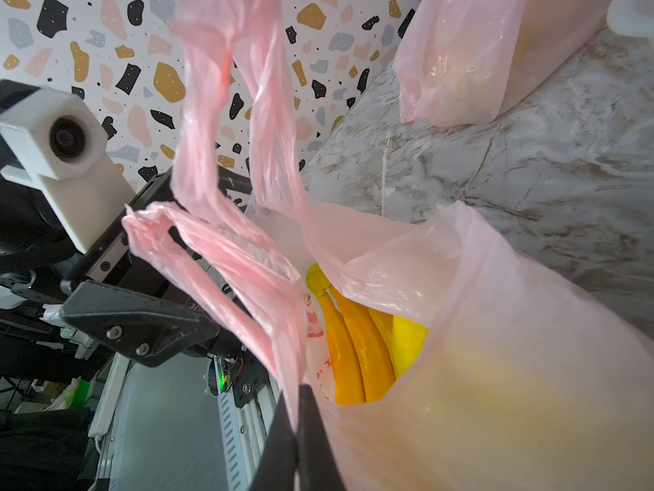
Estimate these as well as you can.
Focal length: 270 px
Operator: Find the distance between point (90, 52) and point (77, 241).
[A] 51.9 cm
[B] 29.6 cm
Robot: [A]
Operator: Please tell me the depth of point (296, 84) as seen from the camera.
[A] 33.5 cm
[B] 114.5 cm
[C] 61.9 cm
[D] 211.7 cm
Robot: [C]
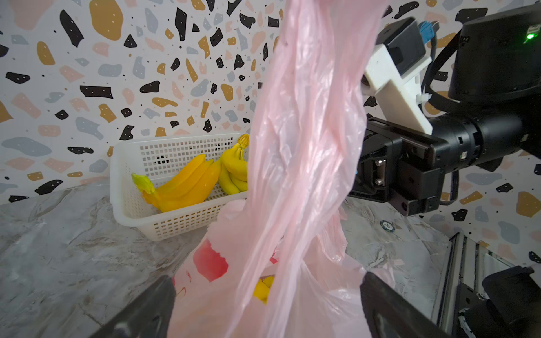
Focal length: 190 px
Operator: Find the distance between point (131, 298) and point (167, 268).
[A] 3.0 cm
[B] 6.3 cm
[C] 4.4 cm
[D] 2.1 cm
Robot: [B]
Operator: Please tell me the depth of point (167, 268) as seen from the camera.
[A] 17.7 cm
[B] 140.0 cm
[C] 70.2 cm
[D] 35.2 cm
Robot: [D]
